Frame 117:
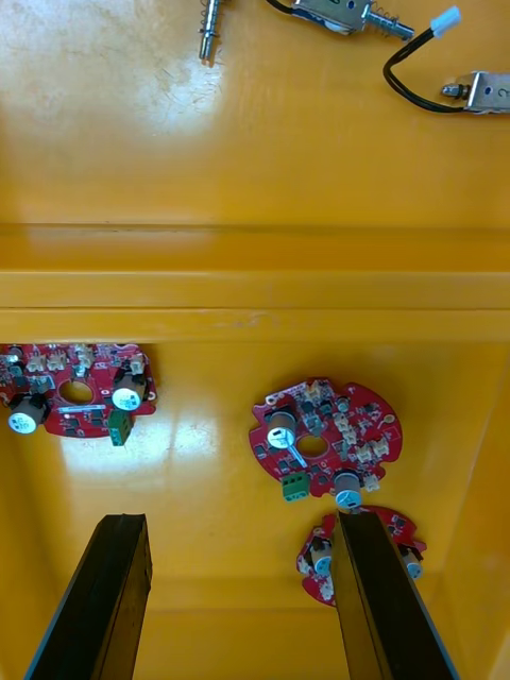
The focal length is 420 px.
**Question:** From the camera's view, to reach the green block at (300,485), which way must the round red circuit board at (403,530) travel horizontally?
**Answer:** left

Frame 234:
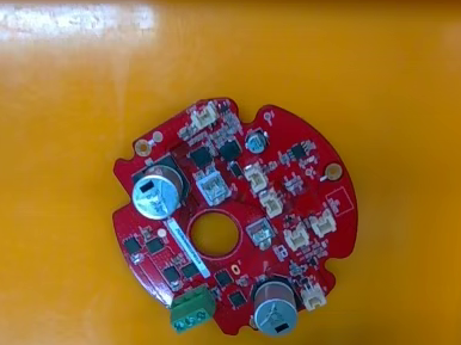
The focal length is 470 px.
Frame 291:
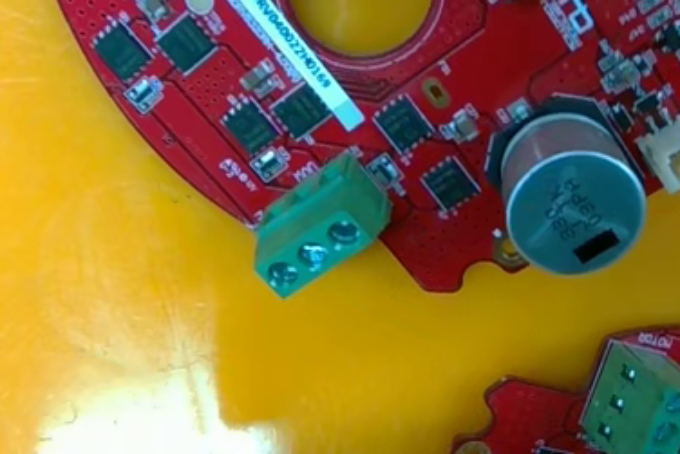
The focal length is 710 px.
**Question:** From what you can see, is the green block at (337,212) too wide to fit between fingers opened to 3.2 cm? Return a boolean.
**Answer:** False

